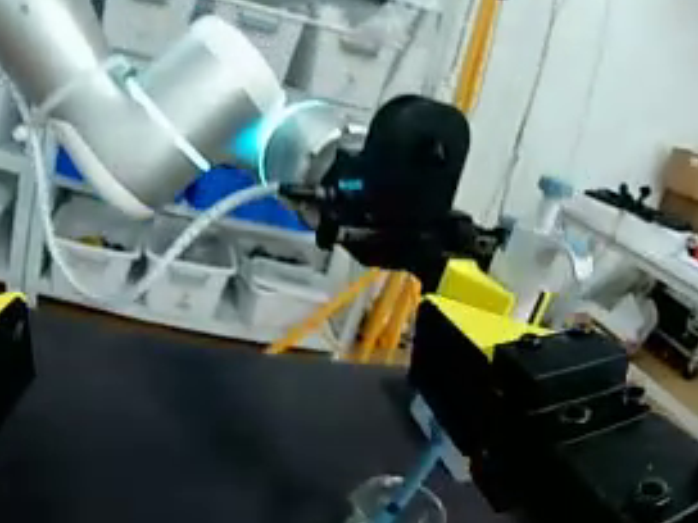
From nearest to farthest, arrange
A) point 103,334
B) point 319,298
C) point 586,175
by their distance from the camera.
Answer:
1. point 103,334
2. point 319,298
3. point 586,175

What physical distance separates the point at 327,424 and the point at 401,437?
3.19 inches

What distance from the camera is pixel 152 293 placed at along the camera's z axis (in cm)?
173.4

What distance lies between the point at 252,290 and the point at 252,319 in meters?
0.10

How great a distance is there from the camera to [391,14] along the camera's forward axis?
4.628 feet

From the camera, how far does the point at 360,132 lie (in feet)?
1.33

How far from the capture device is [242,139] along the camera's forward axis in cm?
43.7

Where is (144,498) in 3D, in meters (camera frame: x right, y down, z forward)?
(-0.141, 0.193, 0.373)

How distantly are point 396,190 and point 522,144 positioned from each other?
243.3cm

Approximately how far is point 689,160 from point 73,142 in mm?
3350

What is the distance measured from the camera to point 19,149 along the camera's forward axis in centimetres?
147.6

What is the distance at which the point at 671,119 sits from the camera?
114.53 inches

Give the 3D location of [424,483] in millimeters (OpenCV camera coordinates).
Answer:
(82, 220, 500)

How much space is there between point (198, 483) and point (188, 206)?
52.01 inches

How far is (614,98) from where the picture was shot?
2680mm

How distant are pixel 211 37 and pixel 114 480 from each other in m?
0.36

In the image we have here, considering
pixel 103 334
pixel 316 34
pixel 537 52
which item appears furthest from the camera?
pixel 537 52

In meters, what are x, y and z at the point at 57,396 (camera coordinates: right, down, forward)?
(-0.247, 0.135, 0.427)

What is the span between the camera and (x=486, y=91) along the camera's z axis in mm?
2374

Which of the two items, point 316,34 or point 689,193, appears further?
point 689,193

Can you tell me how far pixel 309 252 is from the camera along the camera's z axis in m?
2.33

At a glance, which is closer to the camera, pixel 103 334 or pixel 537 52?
pixel 103 334

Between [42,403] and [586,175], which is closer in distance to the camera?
[42,403]
